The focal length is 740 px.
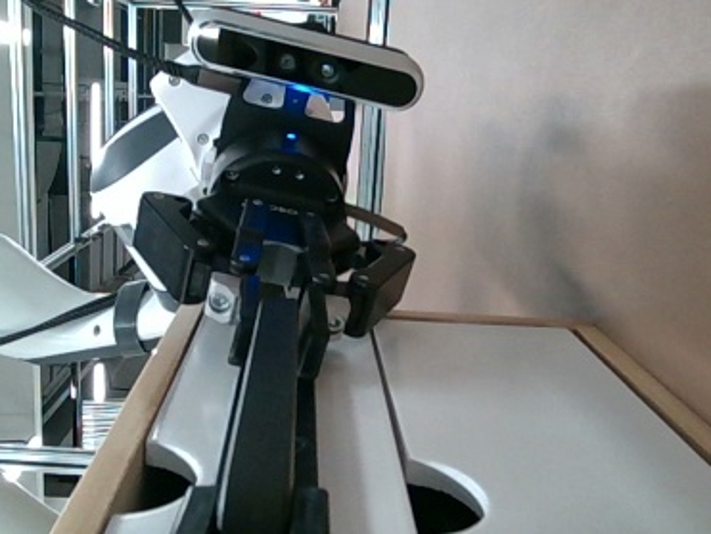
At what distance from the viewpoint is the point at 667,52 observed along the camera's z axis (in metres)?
0.298

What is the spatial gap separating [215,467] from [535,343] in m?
0.166

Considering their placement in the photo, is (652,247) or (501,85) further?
(501,85)

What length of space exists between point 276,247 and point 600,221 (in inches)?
6.56

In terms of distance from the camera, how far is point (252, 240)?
0.906 ft

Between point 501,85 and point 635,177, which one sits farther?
point 501,85

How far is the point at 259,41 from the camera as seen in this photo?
0.297 meters

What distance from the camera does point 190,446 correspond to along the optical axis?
21.5 centimetres

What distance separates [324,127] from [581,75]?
0.518 feet

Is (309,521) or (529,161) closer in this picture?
(309,521)

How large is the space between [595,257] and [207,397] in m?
0.207

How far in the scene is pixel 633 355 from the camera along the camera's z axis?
0.313 m

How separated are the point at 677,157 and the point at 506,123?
266mm

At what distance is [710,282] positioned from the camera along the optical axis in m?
0.258

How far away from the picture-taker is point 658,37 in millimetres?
308

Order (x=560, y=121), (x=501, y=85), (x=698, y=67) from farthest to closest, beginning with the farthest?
(x=501, y=85) → (x=560, y=121) → (x=698, y=67)

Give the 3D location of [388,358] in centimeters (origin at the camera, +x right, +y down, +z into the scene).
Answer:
(1.2, 3.6, 29.4)

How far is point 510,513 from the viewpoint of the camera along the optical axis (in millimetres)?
200

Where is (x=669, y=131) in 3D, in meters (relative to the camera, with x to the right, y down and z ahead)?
(0.121, -0.053, 0.294)

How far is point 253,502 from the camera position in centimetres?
14.2

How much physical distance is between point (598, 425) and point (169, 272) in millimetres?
172

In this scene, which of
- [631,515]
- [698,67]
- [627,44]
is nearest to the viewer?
[631,515]

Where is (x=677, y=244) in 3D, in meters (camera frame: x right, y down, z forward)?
(0.119, -0.009, 0.282)
